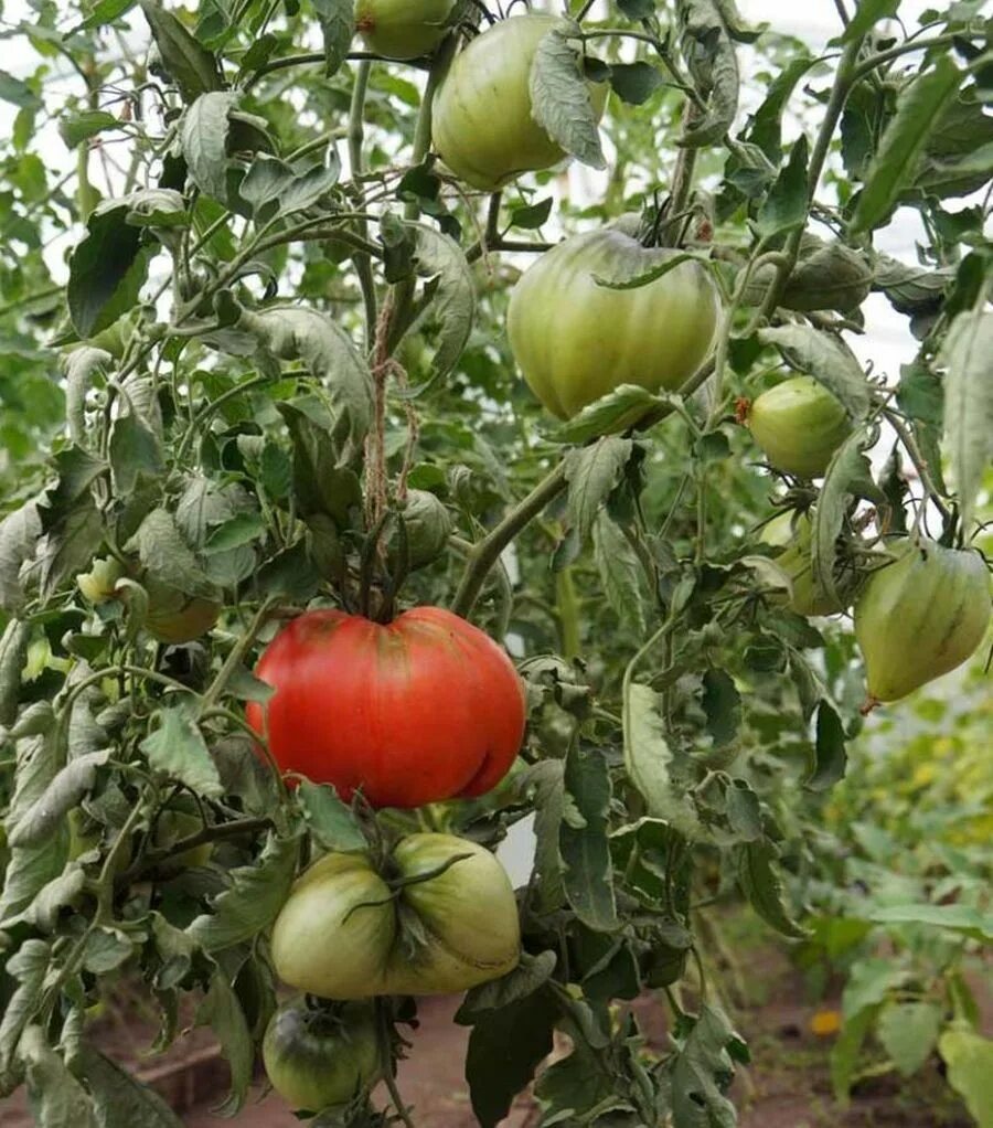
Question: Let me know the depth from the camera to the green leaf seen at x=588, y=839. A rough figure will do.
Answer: 31in

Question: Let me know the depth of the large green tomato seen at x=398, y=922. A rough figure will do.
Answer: 31in

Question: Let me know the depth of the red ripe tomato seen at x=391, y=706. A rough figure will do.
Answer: 30in

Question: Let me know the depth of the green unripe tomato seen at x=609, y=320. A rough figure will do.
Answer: 30in

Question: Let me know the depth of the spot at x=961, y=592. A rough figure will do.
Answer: 31in

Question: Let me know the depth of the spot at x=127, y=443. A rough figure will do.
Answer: 29in

